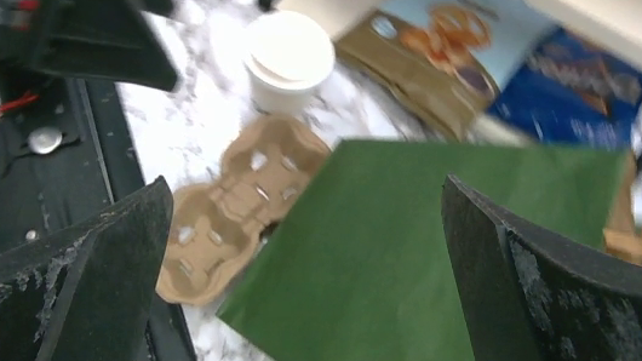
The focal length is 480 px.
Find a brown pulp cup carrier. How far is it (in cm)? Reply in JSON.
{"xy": [222, 217], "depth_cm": 47.0}
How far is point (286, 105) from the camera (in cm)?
49.8
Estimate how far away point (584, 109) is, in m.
0.54
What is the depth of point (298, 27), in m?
0.48
